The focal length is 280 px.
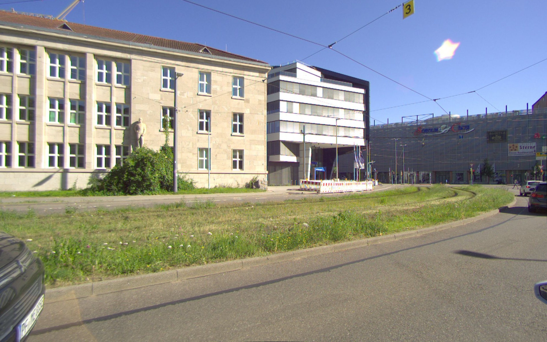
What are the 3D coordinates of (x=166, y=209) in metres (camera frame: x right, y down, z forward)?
(-4.56, 1.45, 11.74)

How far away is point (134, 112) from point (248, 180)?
11.7 m

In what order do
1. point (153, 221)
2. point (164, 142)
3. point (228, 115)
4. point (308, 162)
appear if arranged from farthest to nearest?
point (308, 162) > point (228, 115) > point (164, 142) > point (153, 221)

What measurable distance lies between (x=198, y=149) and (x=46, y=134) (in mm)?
11792

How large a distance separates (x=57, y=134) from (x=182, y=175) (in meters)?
10.0

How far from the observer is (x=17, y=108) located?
71.5ft

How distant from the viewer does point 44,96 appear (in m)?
22.3

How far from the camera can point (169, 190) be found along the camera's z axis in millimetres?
21202

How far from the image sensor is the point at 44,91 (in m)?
22.3

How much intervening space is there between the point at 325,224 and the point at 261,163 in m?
22.4

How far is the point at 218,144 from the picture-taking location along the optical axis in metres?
27.1

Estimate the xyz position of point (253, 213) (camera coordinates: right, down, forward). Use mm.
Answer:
(-761, 1352, 9653)

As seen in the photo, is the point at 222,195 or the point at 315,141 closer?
the point at 222,195

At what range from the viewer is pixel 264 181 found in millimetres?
27905

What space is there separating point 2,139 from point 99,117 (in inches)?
263

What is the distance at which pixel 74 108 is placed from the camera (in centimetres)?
2319

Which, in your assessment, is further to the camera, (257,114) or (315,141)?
(315,141)

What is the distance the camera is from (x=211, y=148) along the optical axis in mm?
26793

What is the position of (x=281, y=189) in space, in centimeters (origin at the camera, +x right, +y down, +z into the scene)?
(59, 154, 2748)

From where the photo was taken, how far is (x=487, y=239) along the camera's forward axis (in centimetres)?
662

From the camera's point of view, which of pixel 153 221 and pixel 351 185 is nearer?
pixel 153 221

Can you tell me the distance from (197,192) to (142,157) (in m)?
4.64

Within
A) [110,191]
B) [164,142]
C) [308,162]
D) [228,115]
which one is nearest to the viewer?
[110,191]
